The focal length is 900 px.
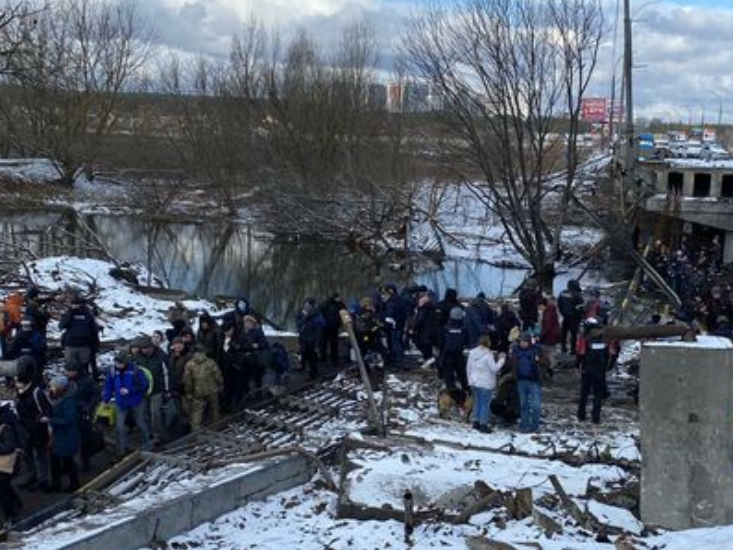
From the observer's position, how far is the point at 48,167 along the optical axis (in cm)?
6089

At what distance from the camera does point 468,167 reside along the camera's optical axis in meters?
37.6

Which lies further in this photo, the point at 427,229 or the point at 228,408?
the point at 427,229

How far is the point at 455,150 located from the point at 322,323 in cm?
2179

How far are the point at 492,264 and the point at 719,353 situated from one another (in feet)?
104

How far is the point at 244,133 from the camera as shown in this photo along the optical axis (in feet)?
167

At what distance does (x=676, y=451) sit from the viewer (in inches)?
330

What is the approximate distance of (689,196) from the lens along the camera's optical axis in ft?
131

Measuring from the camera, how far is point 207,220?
168 ft

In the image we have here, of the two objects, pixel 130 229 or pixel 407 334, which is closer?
pixel 407 334

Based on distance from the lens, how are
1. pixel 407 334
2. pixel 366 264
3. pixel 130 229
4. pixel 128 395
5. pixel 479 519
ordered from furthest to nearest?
pixel 130 229
pixel 366 264
pixel 407 334
pixel 128 395
pixel 479 519

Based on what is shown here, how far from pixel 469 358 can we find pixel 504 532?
3.57 m

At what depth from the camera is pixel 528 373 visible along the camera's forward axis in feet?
38.3

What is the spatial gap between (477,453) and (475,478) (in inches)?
36.6

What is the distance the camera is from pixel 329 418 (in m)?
12.5

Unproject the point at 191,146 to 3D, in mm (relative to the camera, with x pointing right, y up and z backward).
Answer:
(-10049, 7416, -53804)

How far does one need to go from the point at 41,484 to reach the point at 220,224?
4033 centimetres

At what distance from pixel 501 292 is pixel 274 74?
2465cm

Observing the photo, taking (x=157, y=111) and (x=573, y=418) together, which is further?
(x=157, y=111)

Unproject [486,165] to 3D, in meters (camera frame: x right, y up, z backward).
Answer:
(4.32, 3.95, -32.13)

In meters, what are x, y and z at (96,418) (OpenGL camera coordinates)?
(-3.26, -1.75, -11.36)

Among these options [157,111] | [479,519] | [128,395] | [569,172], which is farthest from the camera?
[157,111]

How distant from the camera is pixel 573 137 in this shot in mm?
30872
